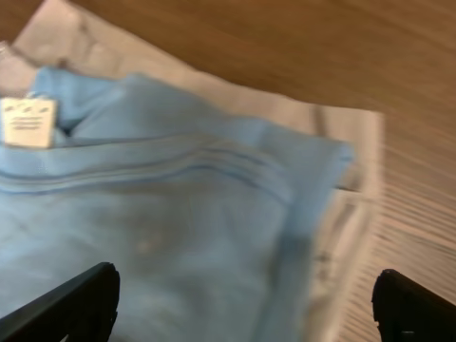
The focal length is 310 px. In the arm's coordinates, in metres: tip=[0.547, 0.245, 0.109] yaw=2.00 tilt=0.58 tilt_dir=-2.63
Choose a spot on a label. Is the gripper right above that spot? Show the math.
Label: pixel (27, 113)
Going straight down, the gripper lands at: (256, 243)
Gap right in the picture ≈ -0.111 m
Gap up in the picture ≈ 0.067 m
Picture right, in the arm's axes = (cos(yaw), sin(yaw)) = (cos(2.00), sin(2.00)) = (-0.416, 0.909)
Picture up, in the arm's axes = (-sin(yaw), cos(yaw)) = (-0.909, -0.416)
Move = gap right * picture right + gap up * picture up = -0.111 * (-0.416, 0.909) + 0.067 * (-0.909, -0.416) = (-0.015, -0.129) m
Goal = tip + move = (0.547, 0.245) + (-0.015, -0.129) = (0.532, 0.116) m
Length of the move = sqrt((-0.015)^2 + (-0.129)^2) = 0.130 m
Lined up (within 0.02 m)? 0.130 >= 0.02, so no
